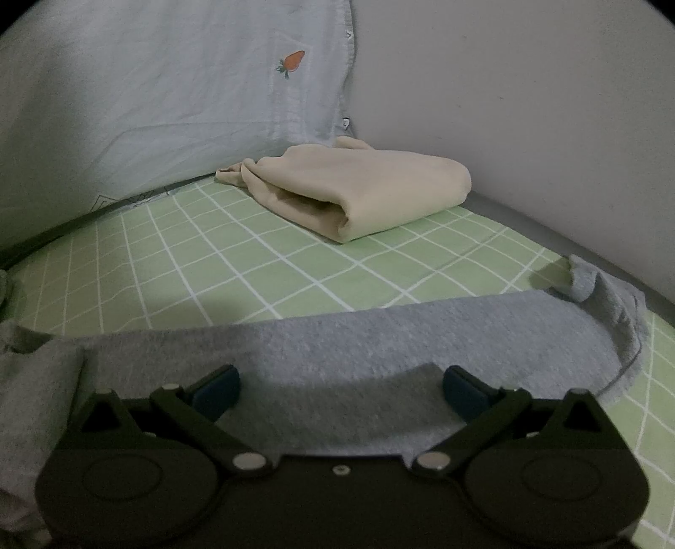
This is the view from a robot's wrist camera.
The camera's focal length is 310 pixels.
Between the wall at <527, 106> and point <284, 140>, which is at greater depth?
Point <284, 140>.
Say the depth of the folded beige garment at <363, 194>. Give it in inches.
Roughly 9.5 in.
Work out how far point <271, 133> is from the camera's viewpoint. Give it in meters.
Roughly 0.419 m.
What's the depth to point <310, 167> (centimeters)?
Roughly 31.1 cm.
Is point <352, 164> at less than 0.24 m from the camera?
No.
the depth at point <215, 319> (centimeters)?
Roughly 19.3 cm.
